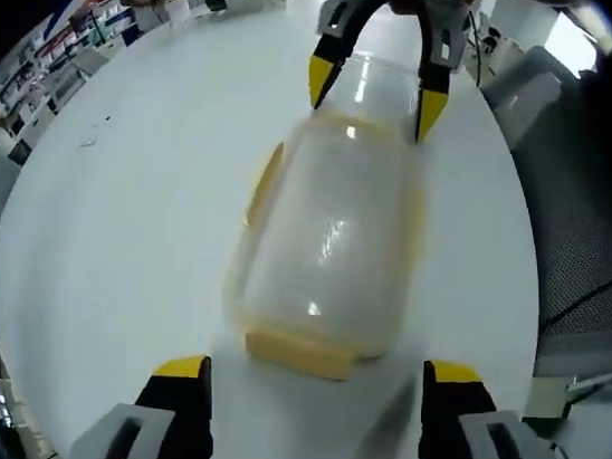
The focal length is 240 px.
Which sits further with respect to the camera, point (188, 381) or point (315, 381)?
point (315, 381)

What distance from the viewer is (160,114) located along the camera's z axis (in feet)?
0.765

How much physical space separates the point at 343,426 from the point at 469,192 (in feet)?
0.694

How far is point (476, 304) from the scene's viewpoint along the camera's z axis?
0.135 meters

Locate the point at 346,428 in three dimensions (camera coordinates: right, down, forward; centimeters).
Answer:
(2.4, 12.2, 10.6)

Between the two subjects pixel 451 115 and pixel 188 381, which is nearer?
pixel 188 381

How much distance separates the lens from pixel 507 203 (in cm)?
17.2

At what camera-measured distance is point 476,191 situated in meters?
0.176

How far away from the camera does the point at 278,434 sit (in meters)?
0.105

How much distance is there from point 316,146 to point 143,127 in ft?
0.737

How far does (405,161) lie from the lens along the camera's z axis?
0.605 feet

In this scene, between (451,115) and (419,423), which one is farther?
(451,115)

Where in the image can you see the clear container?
(328,255)

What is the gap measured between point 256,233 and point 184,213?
0.065m

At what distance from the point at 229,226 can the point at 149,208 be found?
8.6cm

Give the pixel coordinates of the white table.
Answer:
(111, 199)

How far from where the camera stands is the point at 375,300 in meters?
0.138

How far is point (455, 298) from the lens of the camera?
0.138m

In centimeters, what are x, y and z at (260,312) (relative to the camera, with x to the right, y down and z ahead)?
(-2.8, 5.0, 13.8)
